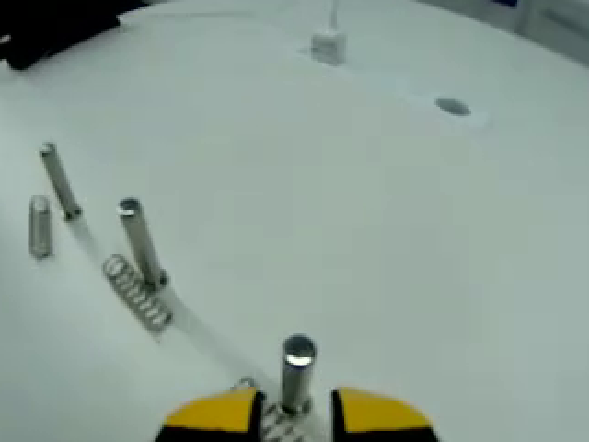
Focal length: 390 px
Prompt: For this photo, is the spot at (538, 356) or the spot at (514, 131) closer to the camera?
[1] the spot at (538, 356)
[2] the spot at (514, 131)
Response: 1

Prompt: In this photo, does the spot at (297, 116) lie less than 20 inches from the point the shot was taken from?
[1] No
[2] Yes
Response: 2

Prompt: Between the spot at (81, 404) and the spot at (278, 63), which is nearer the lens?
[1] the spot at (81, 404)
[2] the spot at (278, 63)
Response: 1

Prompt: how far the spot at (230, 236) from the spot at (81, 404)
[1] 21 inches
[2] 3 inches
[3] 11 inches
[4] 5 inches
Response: 4

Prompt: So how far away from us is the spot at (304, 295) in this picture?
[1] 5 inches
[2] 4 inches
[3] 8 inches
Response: 3

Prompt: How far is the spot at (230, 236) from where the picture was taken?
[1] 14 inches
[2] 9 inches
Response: 2

